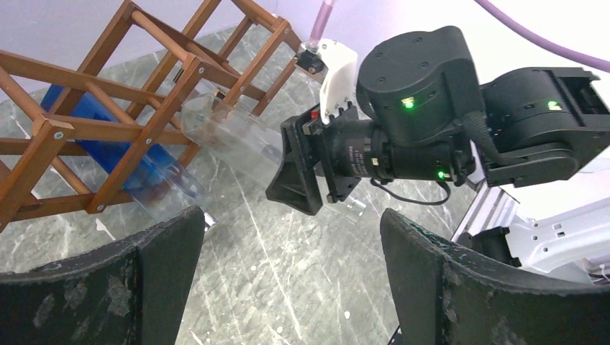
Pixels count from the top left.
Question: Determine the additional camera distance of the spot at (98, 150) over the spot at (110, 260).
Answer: About 0.344 m

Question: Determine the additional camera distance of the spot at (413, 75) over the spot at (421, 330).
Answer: About 0.094 m

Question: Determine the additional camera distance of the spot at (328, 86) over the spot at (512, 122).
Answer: About 0.053 m

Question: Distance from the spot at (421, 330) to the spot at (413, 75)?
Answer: About 0.148 m

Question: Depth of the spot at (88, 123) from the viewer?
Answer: About 0.291 m

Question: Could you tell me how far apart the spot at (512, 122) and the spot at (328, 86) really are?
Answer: About 0.144 m

